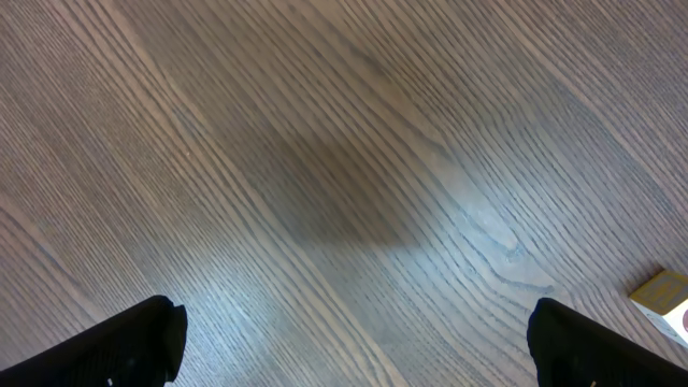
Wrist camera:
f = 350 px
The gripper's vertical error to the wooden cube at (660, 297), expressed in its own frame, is 77mm down.
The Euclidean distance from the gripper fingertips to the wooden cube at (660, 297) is 226mm.
